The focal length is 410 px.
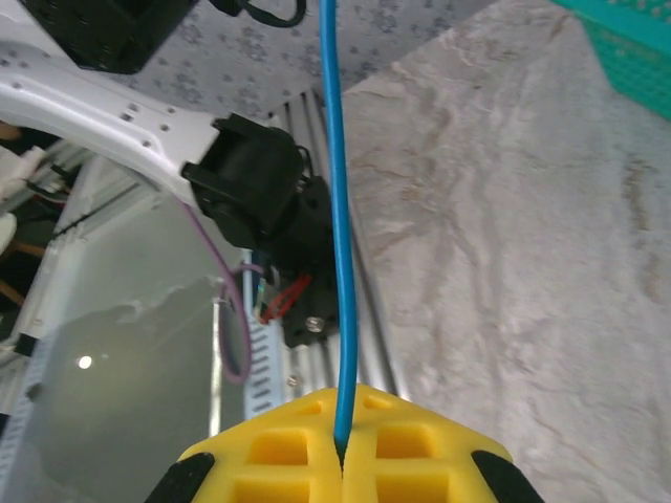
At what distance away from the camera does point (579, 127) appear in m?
0.341

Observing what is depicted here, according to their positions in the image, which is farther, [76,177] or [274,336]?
[76,177]

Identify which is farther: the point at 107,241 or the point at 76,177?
the point at 76,177

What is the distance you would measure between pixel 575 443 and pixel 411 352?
116mm

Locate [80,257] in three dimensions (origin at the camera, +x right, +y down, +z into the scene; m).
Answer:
(-0.441, 0.009, 0.697)

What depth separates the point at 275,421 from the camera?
0.242ft

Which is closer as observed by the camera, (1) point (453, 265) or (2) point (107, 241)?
(1) point (453, 265)

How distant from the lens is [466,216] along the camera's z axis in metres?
0.350

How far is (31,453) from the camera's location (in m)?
0.469

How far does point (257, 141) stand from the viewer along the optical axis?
306 mm

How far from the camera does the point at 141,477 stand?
37.2 cm

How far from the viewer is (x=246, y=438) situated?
6.8cm

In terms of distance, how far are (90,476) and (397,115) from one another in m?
0.499

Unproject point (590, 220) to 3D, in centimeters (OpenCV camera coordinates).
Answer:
(18.4, -2.3, 29.4)

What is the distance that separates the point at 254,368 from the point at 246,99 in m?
0.415

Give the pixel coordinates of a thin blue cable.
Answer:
(338,211)

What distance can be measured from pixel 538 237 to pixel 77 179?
99.3 cm

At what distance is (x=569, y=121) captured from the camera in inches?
13.76
